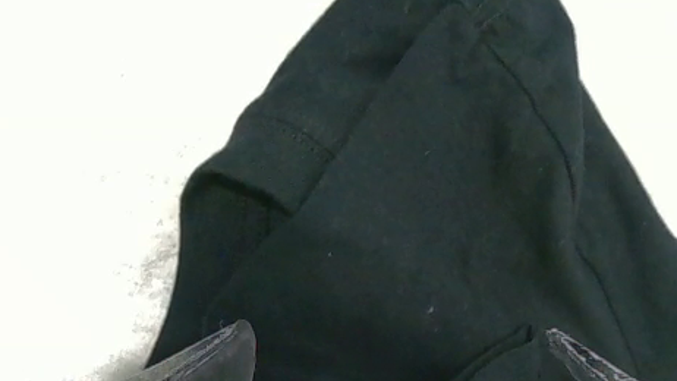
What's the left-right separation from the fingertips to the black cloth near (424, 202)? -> Right by 0.8 cm
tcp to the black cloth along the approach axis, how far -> Approximately 6.1 cm
